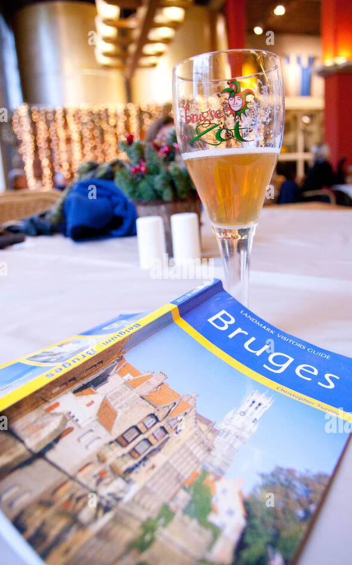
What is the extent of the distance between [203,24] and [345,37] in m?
3.07

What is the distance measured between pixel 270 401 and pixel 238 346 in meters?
0.06

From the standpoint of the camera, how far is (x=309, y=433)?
0.21 m

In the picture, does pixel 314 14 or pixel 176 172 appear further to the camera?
pixel 314 14

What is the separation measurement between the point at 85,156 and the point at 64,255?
20.8 ft

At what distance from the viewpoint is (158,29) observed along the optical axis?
4.63 meters

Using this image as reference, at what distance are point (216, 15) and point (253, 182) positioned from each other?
25.9ft

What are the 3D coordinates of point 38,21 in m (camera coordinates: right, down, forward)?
(-1.95, -3.71, 6.24)

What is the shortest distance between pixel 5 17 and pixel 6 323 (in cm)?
747

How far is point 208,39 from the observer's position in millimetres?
7020

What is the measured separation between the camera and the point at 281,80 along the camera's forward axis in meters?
0.38

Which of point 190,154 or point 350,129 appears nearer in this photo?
point 190,154

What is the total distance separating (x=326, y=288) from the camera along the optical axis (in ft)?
1.76

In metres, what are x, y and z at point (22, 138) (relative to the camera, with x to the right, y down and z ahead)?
(-2.27, -2.12, 6.44)

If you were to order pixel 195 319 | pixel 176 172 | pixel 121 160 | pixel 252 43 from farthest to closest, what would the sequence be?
pixel 252 43 > pixel 121 160 > pixel 176 172 > pixel 195 319

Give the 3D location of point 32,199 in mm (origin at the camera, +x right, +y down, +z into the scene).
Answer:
(-731, -423, 2211)

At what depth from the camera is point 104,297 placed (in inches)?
21.9

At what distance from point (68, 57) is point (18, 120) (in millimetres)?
1172

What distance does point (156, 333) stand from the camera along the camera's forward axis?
0.27 metres

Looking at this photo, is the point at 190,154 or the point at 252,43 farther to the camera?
the point at 252,43

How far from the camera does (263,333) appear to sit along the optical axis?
31 cm

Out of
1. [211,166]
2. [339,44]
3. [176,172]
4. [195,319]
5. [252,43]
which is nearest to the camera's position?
[195,319]

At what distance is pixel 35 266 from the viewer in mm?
843
